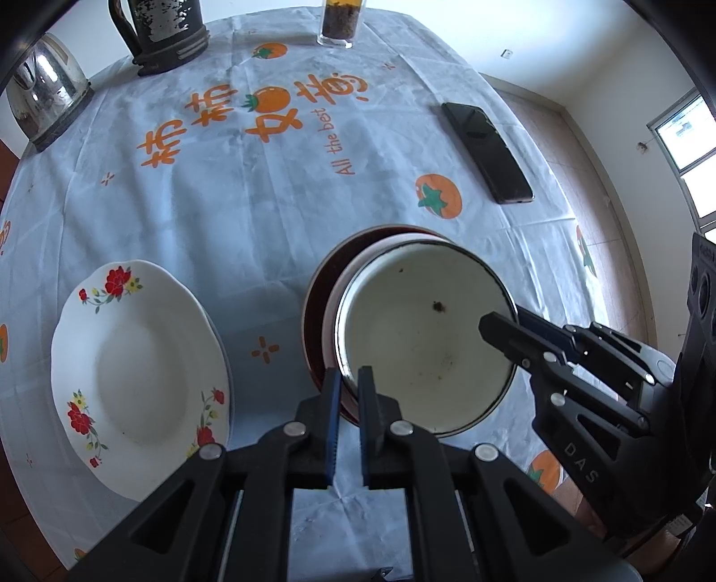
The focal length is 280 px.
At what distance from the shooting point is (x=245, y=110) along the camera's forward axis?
23.2cm

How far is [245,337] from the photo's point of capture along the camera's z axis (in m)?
0.194

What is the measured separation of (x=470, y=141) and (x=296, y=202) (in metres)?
0.226

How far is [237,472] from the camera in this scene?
62mm

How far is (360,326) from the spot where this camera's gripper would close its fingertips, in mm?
40

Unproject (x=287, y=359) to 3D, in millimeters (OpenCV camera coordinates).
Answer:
(-47, 40, 197)

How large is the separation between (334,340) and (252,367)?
0.095 metres

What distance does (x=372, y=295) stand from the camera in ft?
0.529

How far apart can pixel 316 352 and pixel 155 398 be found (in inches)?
5.45

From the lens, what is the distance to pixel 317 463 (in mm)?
68

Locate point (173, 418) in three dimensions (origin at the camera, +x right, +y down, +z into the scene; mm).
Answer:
(-131, 83, 160)

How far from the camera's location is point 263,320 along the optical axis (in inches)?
7.84

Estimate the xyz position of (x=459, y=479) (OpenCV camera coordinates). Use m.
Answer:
(0.032, 0.050, 0.063)

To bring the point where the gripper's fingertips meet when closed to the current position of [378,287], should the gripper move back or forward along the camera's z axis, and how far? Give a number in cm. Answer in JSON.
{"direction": "forward", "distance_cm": 3.0}

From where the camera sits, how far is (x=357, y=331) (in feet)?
0.531

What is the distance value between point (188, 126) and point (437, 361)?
13.42 inches

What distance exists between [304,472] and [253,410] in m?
0.138

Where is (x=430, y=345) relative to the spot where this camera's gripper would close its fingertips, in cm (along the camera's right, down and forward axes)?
(5.3, -0.9, 4.2)

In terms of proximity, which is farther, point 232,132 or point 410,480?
point 232,132

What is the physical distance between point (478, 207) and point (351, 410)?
0.785 feet

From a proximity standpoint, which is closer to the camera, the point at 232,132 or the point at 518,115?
the point at 232,132

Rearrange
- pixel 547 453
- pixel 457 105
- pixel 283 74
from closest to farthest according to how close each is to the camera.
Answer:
pixel 547 453 → pixel 283 74 → pixel 457 105

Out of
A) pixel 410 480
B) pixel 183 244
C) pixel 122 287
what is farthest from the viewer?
pixel 183 244

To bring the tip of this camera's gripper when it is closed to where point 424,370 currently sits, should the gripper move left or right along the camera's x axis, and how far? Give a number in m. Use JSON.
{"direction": "right", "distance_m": 0.049}

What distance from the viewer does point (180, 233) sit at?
199 millimetres

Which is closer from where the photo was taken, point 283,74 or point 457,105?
point 283,74

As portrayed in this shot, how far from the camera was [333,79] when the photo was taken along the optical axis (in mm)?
262
